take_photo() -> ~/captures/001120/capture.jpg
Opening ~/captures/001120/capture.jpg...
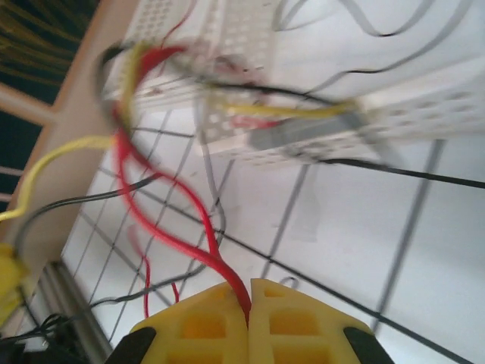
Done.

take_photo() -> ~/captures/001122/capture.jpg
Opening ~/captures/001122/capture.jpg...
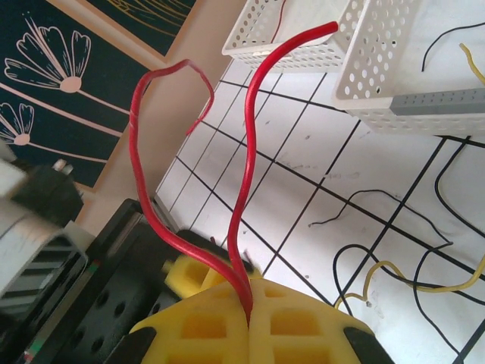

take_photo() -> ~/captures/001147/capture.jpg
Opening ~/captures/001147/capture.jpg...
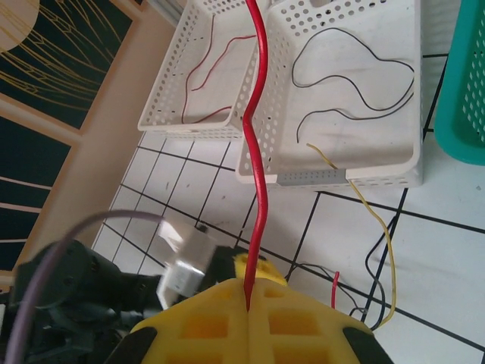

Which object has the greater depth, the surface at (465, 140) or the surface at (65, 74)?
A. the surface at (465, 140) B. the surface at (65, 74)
B
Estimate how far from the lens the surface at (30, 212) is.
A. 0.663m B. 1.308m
A
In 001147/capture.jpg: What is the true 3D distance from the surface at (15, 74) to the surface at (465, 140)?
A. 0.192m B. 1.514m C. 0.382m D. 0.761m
D
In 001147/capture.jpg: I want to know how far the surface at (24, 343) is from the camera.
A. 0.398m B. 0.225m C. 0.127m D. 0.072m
B
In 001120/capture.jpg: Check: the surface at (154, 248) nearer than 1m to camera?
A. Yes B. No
A
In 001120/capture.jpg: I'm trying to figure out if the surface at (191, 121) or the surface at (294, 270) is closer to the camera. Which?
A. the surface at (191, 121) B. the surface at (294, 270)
B
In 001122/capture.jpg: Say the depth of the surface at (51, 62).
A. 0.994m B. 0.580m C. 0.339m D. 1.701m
B
